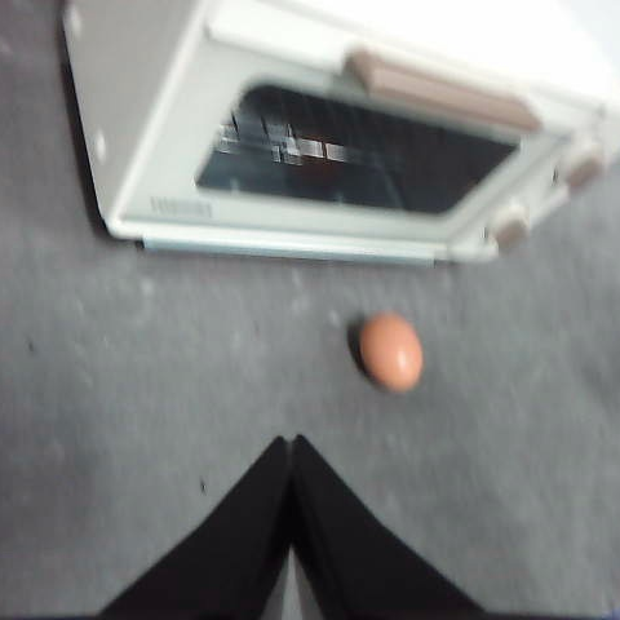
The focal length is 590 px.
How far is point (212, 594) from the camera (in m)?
0.070
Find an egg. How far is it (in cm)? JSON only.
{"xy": [389, 341], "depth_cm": 42.7}
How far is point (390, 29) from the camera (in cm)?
28.8
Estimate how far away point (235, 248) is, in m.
0.419
